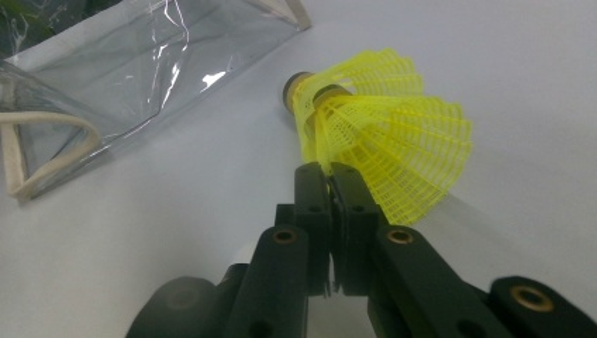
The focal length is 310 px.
(1) The spot at pixel column 444, row 209 vs the spot at pixel column 37, row 304, which is nearer the lens? Answer in JSON.
Solution: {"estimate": "spot at pixel column 444, row 209"}
(2) Distance, the spot at pixel column 392, row 210 to the spot at pixel column 347, row 178 (metres)? Answer in JSON.
Solution: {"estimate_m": 0.049}
(3) Is a shuttlecock in the frame? Answer in JSON.
Solution: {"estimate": true}
